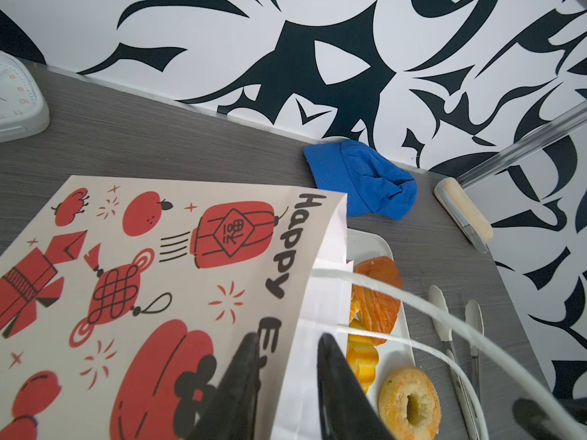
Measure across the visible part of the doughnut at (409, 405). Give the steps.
Actual span ≈ 8.7 cm
Edge pixels: (378, 403), (439, 403)
Span in pixels = 439 − 378 = 61 px
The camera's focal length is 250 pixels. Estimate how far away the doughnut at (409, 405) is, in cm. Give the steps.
Distance from the camera = focal length × actual span ÷ span in pixels = 250 × 8.7 ÷ 61 = 35.7 cm
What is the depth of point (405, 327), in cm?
43.4
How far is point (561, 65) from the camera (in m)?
0.493
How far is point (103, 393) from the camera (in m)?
0.119
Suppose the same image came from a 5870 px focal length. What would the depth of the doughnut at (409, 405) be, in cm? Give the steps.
Distance from the camera = focal length × actual span ÷ span in pixels = 5870 × 8.7 ÷ 61 = 837.2 cm
